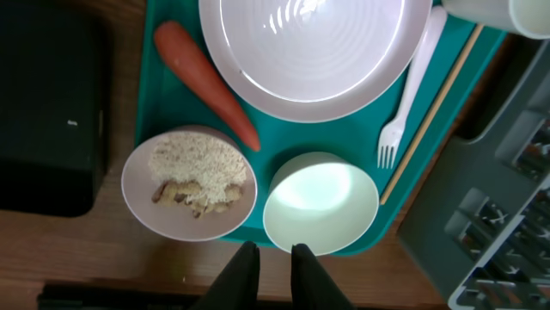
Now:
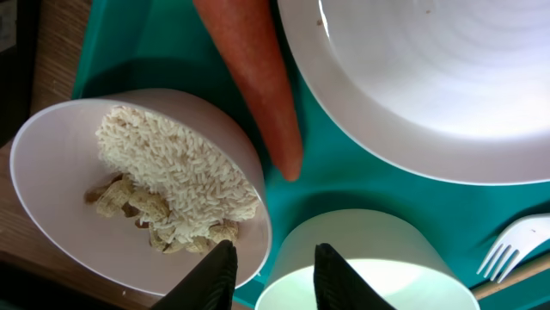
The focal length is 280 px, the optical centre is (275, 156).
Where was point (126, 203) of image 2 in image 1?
[176, 194]
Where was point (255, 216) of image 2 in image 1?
[247, 177]
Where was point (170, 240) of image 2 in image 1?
[206, 204]
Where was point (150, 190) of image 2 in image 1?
[187, 181]
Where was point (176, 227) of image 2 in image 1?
[207, 194]
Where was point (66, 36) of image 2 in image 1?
[121, 119]
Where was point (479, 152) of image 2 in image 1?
[338, 102]
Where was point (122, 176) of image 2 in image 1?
[168, 182]
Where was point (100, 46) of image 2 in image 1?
[144, 116]
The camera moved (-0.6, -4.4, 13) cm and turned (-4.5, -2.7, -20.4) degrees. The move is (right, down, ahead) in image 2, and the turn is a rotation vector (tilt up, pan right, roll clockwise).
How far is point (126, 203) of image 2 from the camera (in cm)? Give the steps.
Match in image 1: (176, 194)
Lens distortion: small
Without the rotation = (176, 194) rotated by (4.5, 2.7, 20.4) degrees = (188, 138)
Disparity in y = 138 - 203 = -65 px
Pixels from centre = 138 - 156 = -18 px
Depth = (focal length * move down - pixels from centre * move ahead) / disparity = (280 * (-4.4) - (-18) * 13) / (-65) = (-1232 - (-234)) / (-65) = -998 / (-65) = 15.4 cm
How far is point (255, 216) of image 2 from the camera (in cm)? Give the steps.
Match in image 1: (247, 177)
Lens distortion: small
Without the rotation = (247, 177) rotated by (4.5, 2.7, 20.4) degrees = (258, 147)
Disparity in y = 147 - 216 = -69 px
Pixels from centre = 147 - 156 = -9 px
Depth = (focal length * move down - pixels from centre * move ahead) / disparity = (280 * (-4.4) - (-9) * 13) / (-69) = (-1232 - (-117)) / (-69) = -1115 / (-69) = 16.2 cm
